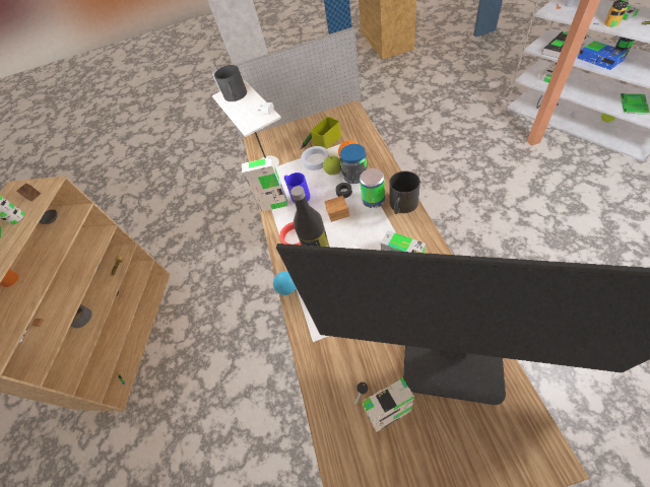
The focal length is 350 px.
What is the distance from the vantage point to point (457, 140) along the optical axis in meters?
2.45

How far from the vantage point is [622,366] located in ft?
2.21

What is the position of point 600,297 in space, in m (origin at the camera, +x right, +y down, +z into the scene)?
(0.379, 0.075, 0.486)

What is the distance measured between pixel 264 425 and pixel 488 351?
1.25 metres

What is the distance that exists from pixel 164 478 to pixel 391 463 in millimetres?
1327

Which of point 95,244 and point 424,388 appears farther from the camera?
point 95,244

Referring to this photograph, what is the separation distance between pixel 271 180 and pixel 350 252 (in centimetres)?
65.5

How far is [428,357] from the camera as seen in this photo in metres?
0.84

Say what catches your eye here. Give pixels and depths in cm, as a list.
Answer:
- can (372,188): 105.3 cm
- jar (352,162): 112.6 cm
- box (265,184): 110.5 cm

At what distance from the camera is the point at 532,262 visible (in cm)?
45.3

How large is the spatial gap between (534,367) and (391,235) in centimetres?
110.2

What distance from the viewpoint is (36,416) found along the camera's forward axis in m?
1.83

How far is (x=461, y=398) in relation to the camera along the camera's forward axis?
0.78m

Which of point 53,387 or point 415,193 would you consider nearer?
point 415,193

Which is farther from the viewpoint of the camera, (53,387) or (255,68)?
(53,387)

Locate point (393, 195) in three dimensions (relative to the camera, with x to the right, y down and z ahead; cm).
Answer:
(20.6, -14.5, 106.2)

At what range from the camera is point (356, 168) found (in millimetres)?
1144

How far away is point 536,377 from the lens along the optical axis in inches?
61.20
